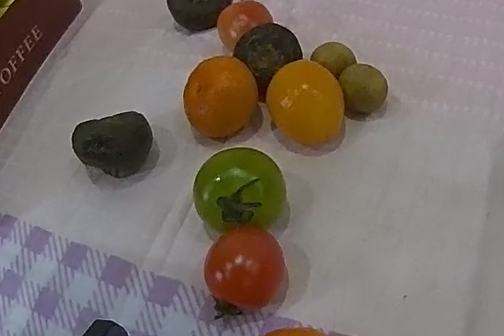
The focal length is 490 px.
- Would 'it's to the right of the dark wrinkled fruit at 114,143' be a correct hint for locating the red tomato at 246,262 in this photo? Answer in JSON.
- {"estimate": "yes"}
- Once the picture is given a quarter turn to the left, is the red tomato at 246,262 positioned lower or higher than the dark wrinkled fruit at 114,143? Answer in JSON.
- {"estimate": "higher"}
- Trimming the image from the top edge downward, which of the green tomato at 237,186 or the red tomato at 246,262 stays visible longer? Answer in JSON.
- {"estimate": "the red tomato"}
